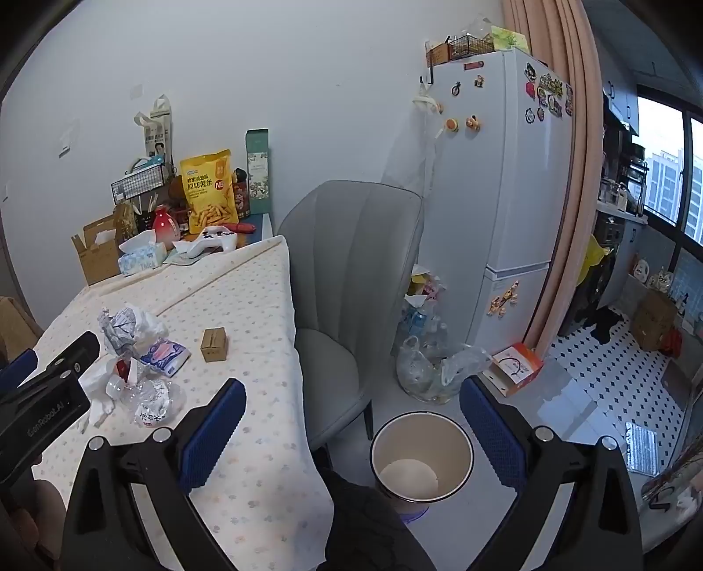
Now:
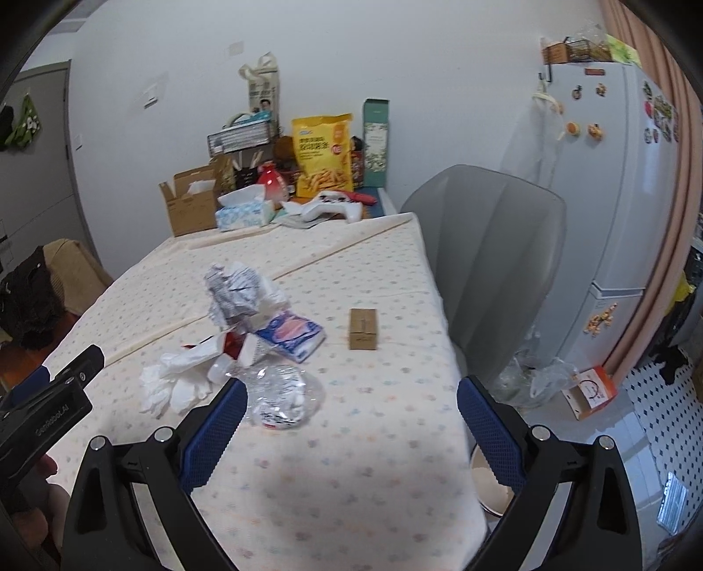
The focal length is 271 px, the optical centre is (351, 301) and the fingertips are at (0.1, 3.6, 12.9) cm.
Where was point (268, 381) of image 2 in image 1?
[145, 391]
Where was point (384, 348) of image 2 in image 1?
[232, 358]
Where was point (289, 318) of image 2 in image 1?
[163, 344]
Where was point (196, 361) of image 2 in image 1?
[96, 381]
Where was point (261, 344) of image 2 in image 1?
[140, 365]
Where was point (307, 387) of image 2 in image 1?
[172, 393]
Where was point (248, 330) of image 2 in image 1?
[133, 356]
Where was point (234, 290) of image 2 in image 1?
[117, 326]
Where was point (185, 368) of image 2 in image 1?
[92, 388]
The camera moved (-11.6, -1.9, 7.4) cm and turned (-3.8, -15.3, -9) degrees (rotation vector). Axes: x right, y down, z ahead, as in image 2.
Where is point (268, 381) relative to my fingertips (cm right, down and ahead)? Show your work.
Match in image 1: (145, 391)
Lens distortion: too large to triangulate
Estimated depth ~ 24.5 cm
Right of the camera ~ -8.0 cm
Down from the camera ~ 7.7 cm
Offset = (right, down, depth) - fingertips = (-8.0, 7.7, 24.5) - (0.1, 3.6, 12.9) = (-8.1, 4.1, 11.6) cm
If I closed now, would that point be between the fingertips? no
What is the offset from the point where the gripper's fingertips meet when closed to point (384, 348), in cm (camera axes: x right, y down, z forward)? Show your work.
Match in image 1: (232, 358)
Lens distortion: too large to triangulate
Estimated depth ~ 31.0 cm
Right of the camera = (x - centre x) * depth / focal length = (384 - 351) * 31.0 / 271 = 3.8 cm
Down from the camera = (y - centre y) * depth / focal length = (348 - 301) * 31.0 / 271 = 5.4 cm
Offset = (right, down, depth) - fingertips = (3.8, 5.4, 31.0) - (0.1, 3.6, 12.9) = (3.7, 1.8, 18.1) cm
If I closed now, would that point be between the fingertips? no
